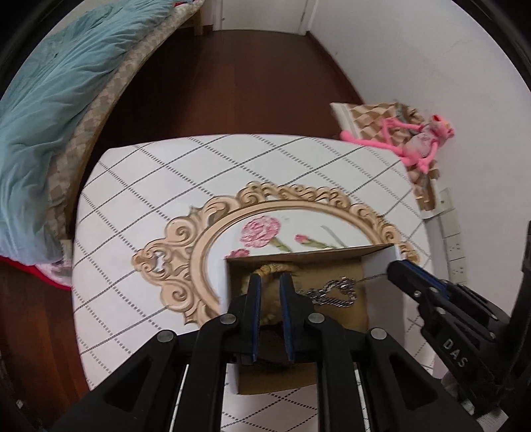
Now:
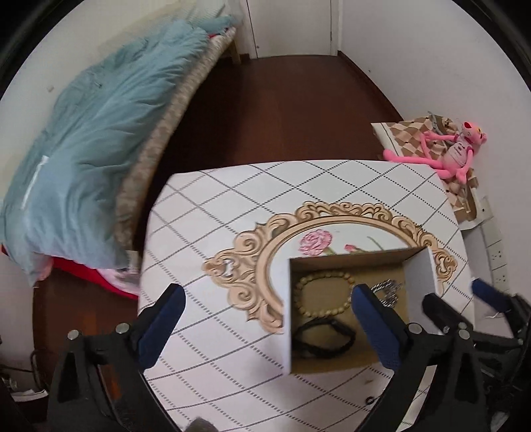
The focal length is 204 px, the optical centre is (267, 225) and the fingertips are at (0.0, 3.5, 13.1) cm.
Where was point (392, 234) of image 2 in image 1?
[350, 223]
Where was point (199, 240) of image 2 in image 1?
[128, 228]
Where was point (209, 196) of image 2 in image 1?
[140, 175]
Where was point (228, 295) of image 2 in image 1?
[161, 295]
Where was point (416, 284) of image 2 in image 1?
[378, 283]
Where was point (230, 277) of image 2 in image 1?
[161, 273]
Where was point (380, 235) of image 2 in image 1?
[336, 224]
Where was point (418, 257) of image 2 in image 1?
[382, 253]
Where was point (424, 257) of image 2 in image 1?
[389, 255]
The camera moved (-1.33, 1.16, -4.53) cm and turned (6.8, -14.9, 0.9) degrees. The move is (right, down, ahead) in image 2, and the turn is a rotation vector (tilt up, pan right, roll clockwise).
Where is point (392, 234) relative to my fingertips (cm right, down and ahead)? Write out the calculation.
Match in image 1: (350, 223)
Lens distortion: too large to triangulate
Depth ≈ 26.8 cm
Right of the camera ≈ 19.0 cm
Down from the camera ≈ 1.3 cm
From the fingertips = (right, down, depth) - fingertips = (19.0, 1.3, 26.8) - (0.0, 3.5, 13.1) = (19.0, -2.2, 13.7) cm
If I closed now, would that point be between the fingertips? no
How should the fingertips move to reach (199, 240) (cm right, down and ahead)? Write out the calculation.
Match in image 1: (128, 228)
Lens distortion: significant, but it mostly cancels in the depth
Corrected for the turn = (128, 228) rotated by (-6.8, 14.9, -0.9) degrees = (195, 252)
Parallax in y = 252 - 240 = 12 px
Pixels from centre = 252 - 225 = 27 px
Depth = (focal length · move down - pixels from centre · move ahead) / parallax = (204 · 1.16 - 27 · (-4.53)) / 12 = (236.64 - (-122.31)) / 12 = 358.95 / 12 = 29.9 cm
Right of the camera ≈ -10.3 cm
Down from the camera ≈ 2.3 cm
From the fingertips = (right, down, depth) - fingertips = (-10.3, 2.3, 29.9) - (0.0, 3.5, 13.1) = (-10.3, -1.2, 16.8) cm
If I closed now, would that point be between the fingertips? no
